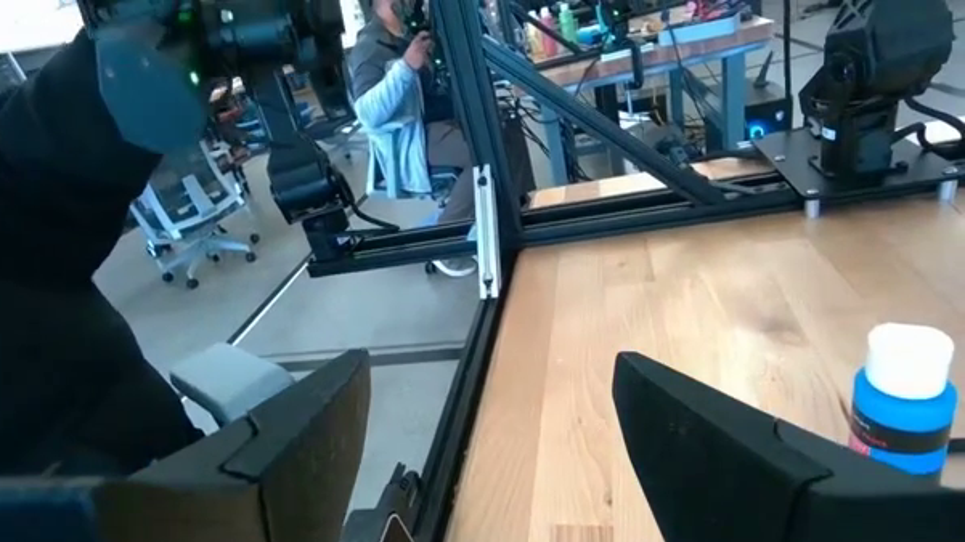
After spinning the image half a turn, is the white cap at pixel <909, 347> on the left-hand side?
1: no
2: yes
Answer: 2
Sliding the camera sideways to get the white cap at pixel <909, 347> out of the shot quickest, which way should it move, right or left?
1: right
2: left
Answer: 2
